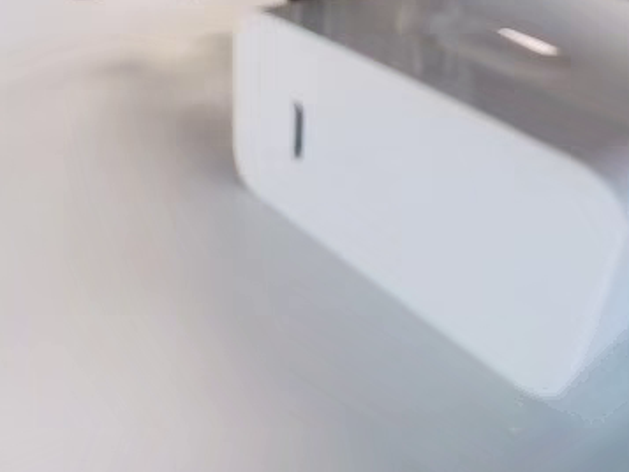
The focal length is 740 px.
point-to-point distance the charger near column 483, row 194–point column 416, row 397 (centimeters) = 2.4
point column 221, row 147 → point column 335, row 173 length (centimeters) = 3.6
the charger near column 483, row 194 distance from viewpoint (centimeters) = 7.7
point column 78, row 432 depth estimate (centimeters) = 7.4
